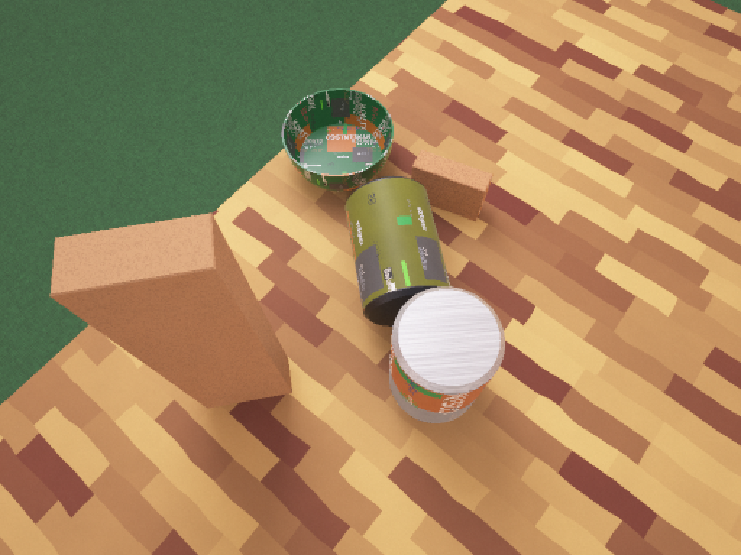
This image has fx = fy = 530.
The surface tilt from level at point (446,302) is 0 deg.
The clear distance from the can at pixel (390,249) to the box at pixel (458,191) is 0.015 m.
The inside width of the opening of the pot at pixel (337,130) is 0.102 m.
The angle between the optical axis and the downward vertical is 25 deg.
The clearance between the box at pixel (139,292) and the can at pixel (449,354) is 0.080 m.
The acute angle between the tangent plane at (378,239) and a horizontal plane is 27 deg.
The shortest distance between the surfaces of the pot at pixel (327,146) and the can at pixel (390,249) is 0.026 m.
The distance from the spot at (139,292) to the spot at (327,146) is 0.341 m.
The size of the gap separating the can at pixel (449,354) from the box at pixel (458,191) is 0.123 m.
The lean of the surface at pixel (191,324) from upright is 0 deg.
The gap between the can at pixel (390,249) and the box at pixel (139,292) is 0.070 m.
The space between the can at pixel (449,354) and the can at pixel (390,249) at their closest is 0.012 m.
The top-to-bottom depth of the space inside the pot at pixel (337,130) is 0.037 m.
